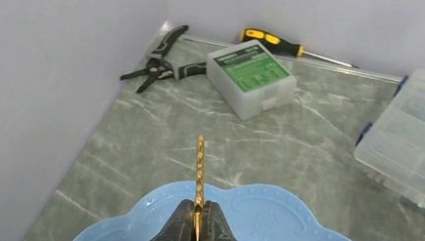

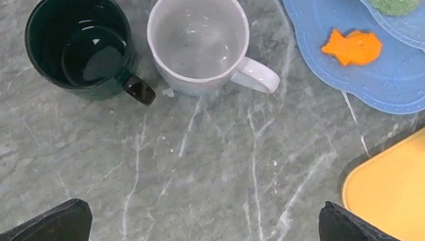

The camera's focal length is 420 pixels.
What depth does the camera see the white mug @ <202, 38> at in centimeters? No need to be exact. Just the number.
46
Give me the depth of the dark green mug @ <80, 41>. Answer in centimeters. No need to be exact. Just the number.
45
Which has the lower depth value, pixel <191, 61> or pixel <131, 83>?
pixel <131, 83>
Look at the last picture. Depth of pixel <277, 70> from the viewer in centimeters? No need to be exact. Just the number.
46
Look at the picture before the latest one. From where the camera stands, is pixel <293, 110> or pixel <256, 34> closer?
pixel <293, 110>
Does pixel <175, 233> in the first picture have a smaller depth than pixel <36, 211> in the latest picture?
Yep.
